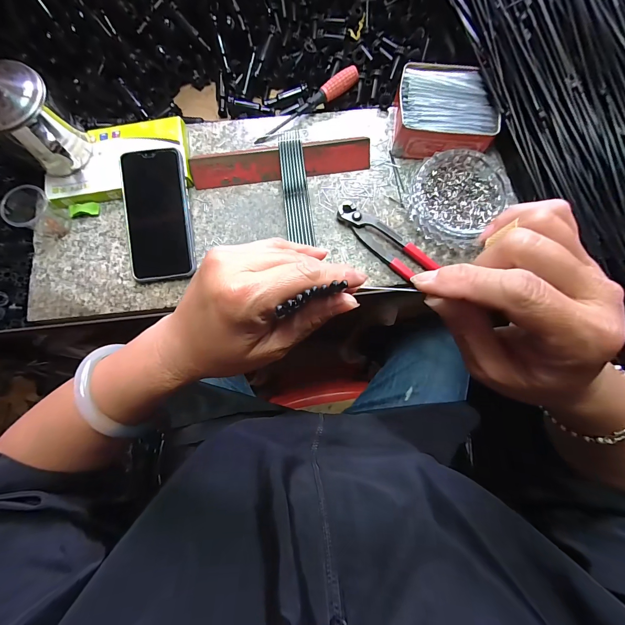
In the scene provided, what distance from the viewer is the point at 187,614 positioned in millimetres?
168

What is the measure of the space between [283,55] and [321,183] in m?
0.209

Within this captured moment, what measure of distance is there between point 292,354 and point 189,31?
0.680 meters

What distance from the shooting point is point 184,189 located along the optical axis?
1.192ft

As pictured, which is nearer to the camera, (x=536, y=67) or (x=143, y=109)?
(x=536, y=67)

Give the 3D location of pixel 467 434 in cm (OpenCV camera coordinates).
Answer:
(24.4, 19.3, 46.6)

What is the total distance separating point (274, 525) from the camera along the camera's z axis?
0.211m

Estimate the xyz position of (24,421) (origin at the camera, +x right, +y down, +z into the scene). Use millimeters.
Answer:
(-206, 78, 212)

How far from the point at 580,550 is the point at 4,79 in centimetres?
64.2

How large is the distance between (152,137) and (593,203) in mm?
530

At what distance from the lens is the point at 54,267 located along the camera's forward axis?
14.62 inches

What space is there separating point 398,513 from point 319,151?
0.402m

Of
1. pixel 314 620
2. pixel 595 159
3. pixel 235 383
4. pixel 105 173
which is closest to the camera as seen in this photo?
pixel 314 620

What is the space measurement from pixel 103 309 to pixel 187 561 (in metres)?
0.292

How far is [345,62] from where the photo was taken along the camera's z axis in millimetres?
405

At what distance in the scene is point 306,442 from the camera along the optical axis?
1.211 feet

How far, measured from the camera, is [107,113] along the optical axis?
0.402 m

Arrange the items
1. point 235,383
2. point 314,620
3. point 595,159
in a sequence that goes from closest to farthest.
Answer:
point 314,620 → point 595,159 → point 235,383

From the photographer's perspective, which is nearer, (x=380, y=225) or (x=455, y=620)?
(x=455, y=620)

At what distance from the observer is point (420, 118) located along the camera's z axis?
35.8 centimetres

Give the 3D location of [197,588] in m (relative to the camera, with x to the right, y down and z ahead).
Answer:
(-0.070, 0.168, 0.181)

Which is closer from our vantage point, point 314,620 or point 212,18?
point 314,620

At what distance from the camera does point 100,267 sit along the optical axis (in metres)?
0.371
